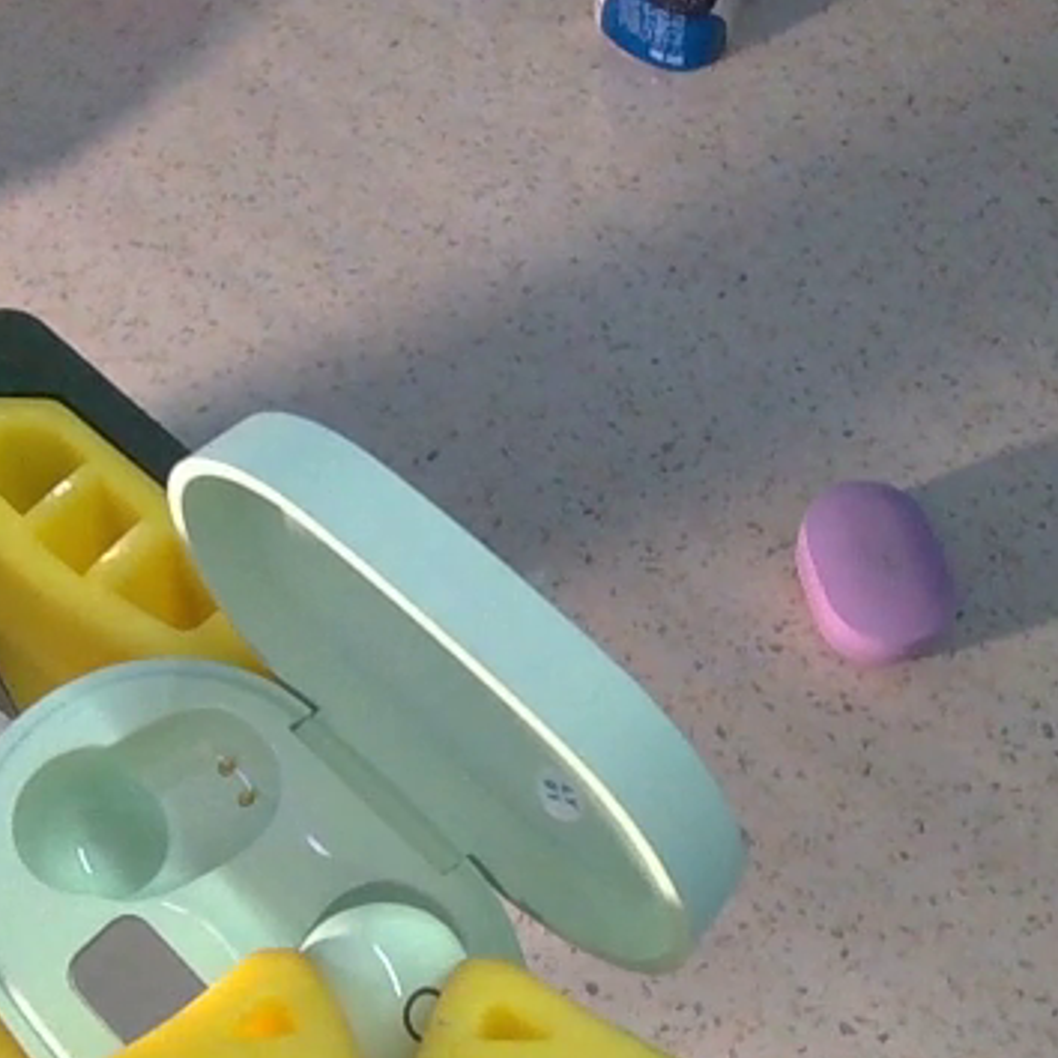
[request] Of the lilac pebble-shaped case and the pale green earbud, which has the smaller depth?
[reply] It's the pale green earbud.
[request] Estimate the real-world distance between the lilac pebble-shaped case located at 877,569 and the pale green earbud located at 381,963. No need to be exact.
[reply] Best guess: 12 inches.
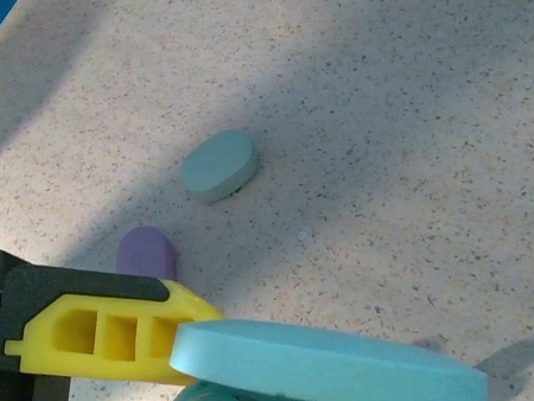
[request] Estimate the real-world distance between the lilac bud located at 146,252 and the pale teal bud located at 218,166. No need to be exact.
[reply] Best guess: 3 inches.
